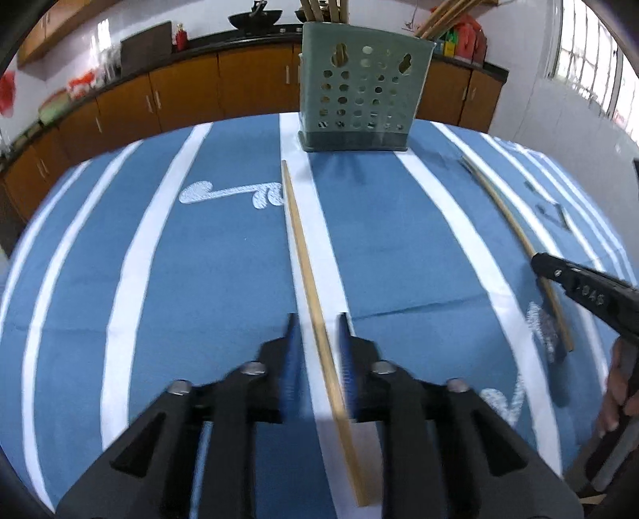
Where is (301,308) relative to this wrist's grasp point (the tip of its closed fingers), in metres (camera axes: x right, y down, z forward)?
(-0.010, -0.007, 0.006)

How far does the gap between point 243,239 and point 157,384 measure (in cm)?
11.1

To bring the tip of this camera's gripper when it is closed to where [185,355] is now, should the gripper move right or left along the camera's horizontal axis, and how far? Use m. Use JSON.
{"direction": "left", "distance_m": 0.072}

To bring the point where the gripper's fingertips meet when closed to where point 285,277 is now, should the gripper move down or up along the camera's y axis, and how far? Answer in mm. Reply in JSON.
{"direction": "up", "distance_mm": 24}

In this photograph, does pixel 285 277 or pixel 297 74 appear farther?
pixel 297 74

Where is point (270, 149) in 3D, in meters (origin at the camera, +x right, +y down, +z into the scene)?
(-0.053, -0.122, 0.251)

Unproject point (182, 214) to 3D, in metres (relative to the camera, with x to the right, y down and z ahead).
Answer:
(-0.114, -0.037, 0.182)

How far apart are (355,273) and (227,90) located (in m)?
1.308

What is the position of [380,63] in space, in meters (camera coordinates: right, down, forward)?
(0.060, -0.189, 0.176)

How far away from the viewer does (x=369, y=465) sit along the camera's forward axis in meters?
0.084

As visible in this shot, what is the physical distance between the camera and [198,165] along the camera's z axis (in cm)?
23.2

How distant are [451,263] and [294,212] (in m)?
0.124

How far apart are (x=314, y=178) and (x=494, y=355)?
0.664 ft

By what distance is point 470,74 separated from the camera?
1.055 metres

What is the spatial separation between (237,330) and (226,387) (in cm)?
6.3

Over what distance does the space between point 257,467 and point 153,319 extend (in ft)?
0.340

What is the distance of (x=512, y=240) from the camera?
0.183 m

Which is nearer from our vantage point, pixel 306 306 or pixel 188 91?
pixel 306 306

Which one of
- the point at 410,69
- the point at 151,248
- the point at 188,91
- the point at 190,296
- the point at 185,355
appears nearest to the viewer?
the point at 185,355

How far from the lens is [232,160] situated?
237mm

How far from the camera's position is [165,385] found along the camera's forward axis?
101mm

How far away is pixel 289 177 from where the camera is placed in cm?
21.6

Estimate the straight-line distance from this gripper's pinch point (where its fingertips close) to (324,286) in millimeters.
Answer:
25

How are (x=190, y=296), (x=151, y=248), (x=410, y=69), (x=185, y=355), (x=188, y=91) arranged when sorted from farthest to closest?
1. (x=188, y=91)
2. (x=410, y=69)
3. (x=151, y=248)
4. (x=190, y=296)
5. (x=185, y=355)

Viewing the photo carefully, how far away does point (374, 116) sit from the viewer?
228mm

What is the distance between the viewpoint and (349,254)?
0.163m

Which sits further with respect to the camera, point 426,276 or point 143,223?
point 143,223
